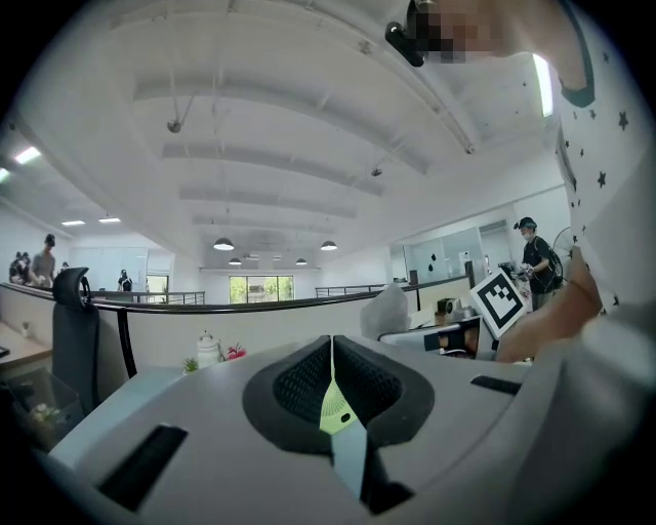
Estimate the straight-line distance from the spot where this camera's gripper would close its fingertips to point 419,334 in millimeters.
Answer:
119

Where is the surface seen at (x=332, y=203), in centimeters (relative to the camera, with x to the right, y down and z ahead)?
(15.9, -183.9, 482.4)

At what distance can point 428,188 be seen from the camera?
10.453 feet

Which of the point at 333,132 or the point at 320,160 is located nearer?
the point at 333,132

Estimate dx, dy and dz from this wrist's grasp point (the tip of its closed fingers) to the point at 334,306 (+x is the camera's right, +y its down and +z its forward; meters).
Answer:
(0.029, 0.188, 0.687)

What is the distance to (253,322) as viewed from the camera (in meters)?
0.603

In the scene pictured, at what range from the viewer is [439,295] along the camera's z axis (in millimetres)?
1334

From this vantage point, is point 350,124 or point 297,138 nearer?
point 350,124

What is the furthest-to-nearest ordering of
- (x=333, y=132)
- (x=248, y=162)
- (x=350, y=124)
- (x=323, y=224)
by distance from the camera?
(x=323, y=224), (x=248, y=162), (x=333, y=132), (x=350, y=124)

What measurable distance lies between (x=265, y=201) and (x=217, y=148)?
1.978 metres

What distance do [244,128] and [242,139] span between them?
0.278 m

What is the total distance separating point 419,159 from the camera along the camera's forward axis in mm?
2764

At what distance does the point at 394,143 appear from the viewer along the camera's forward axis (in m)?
2.426

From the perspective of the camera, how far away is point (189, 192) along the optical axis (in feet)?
10.022

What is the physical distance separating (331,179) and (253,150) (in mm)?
1850

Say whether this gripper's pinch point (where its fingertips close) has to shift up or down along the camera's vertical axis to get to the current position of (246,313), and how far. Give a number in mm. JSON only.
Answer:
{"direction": "down", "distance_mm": 173}

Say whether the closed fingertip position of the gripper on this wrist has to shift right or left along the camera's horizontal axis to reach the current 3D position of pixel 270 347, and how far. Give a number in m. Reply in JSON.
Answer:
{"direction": "left", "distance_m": 0.263}

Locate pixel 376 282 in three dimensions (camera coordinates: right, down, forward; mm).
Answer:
(1526, 691, 4671)

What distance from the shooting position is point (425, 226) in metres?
3.321

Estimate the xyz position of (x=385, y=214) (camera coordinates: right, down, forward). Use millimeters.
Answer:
(1766, -1386, 4435)

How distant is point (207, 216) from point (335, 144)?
4.449m

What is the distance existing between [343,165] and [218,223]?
4.195 meters

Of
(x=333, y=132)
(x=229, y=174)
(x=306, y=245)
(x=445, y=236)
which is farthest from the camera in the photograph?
(x=306, y=245)

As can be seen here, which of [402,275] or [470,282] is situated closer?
[470,282]

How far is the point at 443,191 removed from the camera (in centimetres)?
288.3

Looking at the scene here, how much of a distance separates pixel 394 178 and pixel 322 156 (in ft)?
6.575

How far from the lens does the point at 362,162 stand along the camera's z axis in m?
3.112
